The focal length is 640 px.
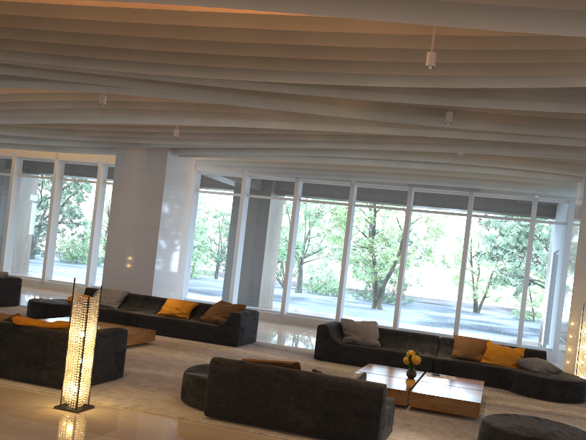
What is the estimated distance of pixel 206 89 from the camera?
8.25 metres

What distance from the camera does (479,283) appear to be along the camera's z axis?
14090 millimetres

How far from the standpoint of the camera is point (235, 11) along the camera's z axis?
6.42 meters

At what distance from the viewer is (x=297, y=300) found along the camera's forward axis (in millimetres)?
15415

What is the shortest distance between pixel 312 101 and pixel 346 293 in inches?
301

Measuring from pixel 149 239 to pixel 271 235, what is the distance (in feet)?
10.5

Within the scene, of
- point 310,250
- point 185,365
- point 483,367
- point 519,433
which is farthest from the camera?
point 310,250

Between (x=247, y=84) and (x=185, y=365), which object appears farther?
(x=185, y=365)

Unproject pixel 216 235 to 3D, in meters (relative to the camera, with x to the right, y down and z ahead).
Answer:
(-1.94, 0.41, 16.25)

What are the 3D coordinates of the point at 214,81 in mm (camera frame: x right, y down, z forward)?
(-914, -1621, 7680)

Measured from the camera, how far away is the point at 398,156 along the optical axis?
11.1 meters

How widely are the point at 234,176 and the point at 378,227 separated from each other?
12.9 feet

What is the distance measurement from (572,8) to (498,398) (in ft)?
18.1

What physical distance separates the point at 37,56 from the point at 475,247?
9.93 m

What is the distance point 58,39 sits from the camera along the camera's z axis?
735cm

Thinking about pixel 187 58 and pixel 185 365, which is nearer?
pixel 187 58

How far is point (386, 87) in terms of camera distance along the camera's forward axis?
24.0 ft

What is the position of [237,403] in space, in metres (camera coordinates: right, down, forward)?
(-0.51, 1.68, 5.78)

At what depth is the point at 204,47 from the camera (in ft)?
23.0

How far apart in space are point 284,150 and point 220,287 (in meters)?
5.21

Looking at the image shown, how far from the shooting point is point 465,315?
14125mm

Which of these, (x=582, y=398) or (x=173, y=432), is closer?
(x=173, y=432)

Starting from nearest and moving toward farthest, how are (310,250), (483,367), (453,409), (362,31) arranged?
(362,31) → (453,409) → (483,367) → (310,250)
